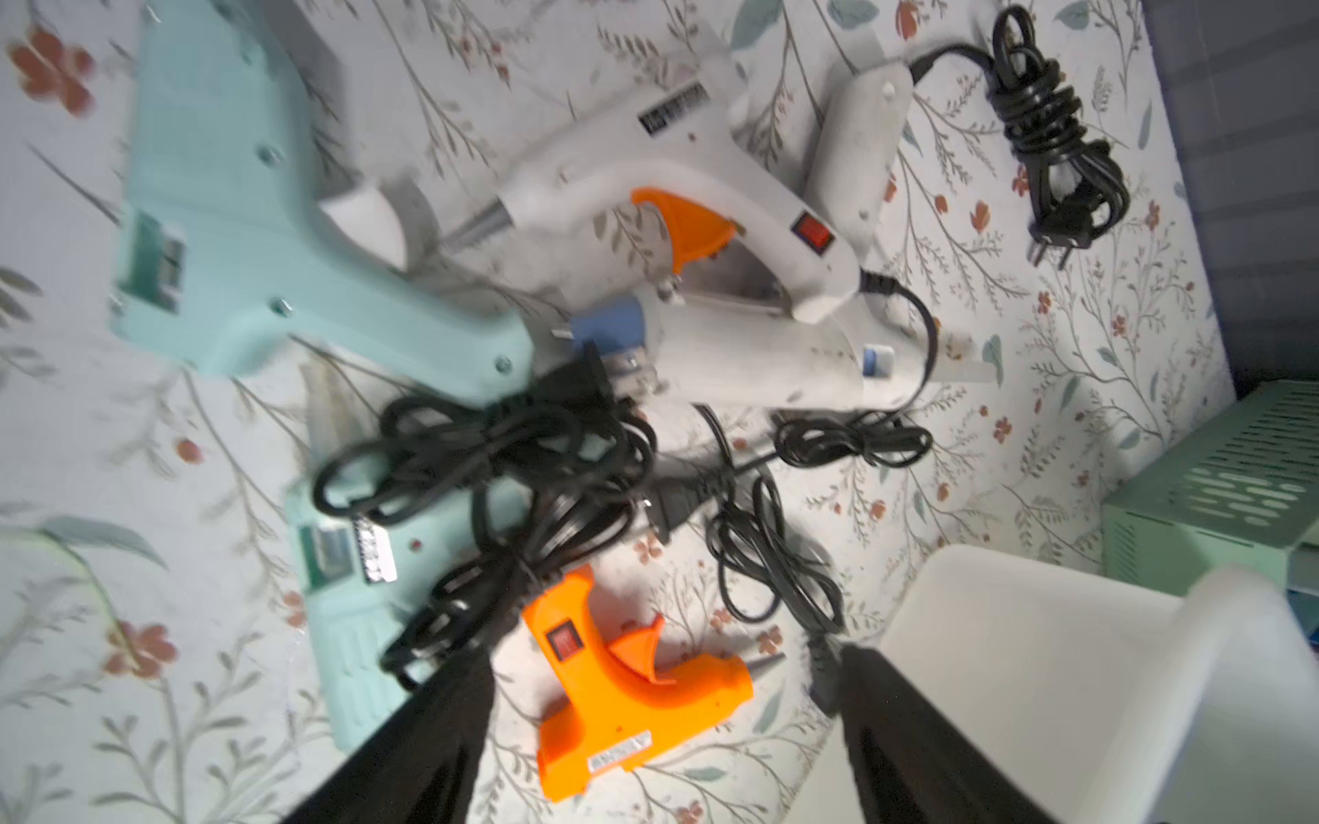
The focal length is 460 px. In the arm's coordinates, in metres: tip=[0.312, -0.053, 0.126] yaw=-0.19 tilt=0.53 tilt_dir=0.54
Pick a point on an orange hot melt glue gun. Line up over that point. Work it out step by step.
Orange hot melt glue gun: pixel (639, 711)
Spot straight below the gripper: (577, 544)
Offset right in the picture: about 0.029 m
Offset up in the picture: about -0.081 m
Picture right, in the arm's axes = (cos(yaw), sin(yaw)) = (cos(-0.19), sin(-0.19)) = (0.982, -0.189)
Picture up, in the arm's axes = (-sin(yaw), cos(yaw)) = (0.189, 0.982)
Move = offset right * picture right + offset up * picture up = 0.029 * (0.982, -0.189) + (-0.081) * (0.189, 0.982) = (0.013, -0.085) m
New position = tip + move = (0.312, -0.053) + (0.013, -0.085) = (0.325, -0.138) m
Length of the move = sqrt(0.013^2 + (-0.085)^2) = 0.086 m
Lined up already (within 0.02 m)? 0.086 >= 0.02, so no
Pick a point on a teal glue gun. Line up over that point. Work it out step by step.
Teal glue gun: pixel (240, 270)
Spot straight below the gripper: (577, 544)
Offset right in the picture: about -0.089 m
Offset up in the picture: about 0.084 m
Picture right, in the arm's axes = (cos(yaw), sin(yaw)) = (cos(-0.19), sin(-0.19)) = (0.982, -0.189)
Picture up, in the arm's axes = (-sin(yaw), cos(yaw)) = (0.189, 0.982)
Move = offset right * picture right + offset up * picture up = -0.089 * (0.982, -0.189) + 0.084 * (0.189, 0.982) = (-0.072, 0.099) m
New position = tip + move = (0.312, -0.053) + (-0.072, 0.099) = (0.240, 0.046) m
Length of the move = sqrt((-0.072)^2 + 0.099^2) = 0.122 m
Lined up already (within 0.02 m)? 0.122 >= 0.02, so no
